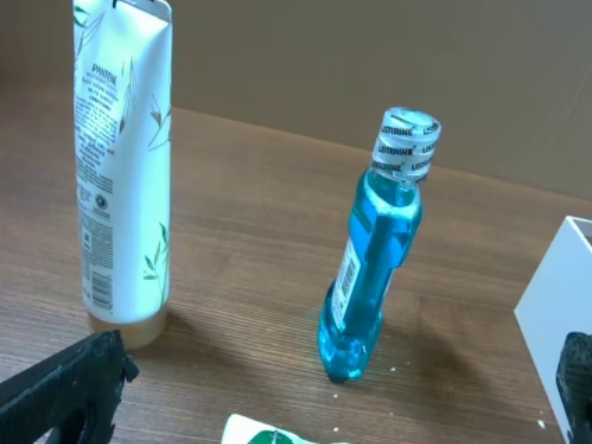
Hey, how wide's the bottle near column 387, row 208 in centimetres? Digits only.
3.3

